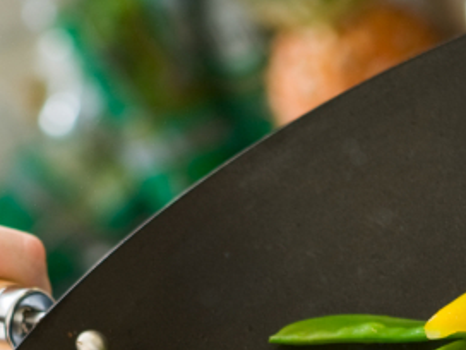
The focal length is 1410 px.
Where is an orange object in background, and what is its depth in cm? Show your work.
Position in the image: (340, 55)
Edge pixels: (266, 88), (424, 19)
Span in the image = sqrt((424 - 266)^2 + (88 - 19)^2) = 172 px
Physical span ≈ 11.0 cm
Depth = focal length * physical span / span in the image = 1410 * 11.0 / 172 = 90.2 cm
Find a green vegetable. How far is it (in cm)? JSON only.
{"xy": [365, 331], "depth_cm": 52.3}
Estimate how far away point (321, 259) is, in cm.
54.6
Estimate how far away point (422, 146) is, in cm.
53.6
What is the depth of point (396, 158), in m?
0.54
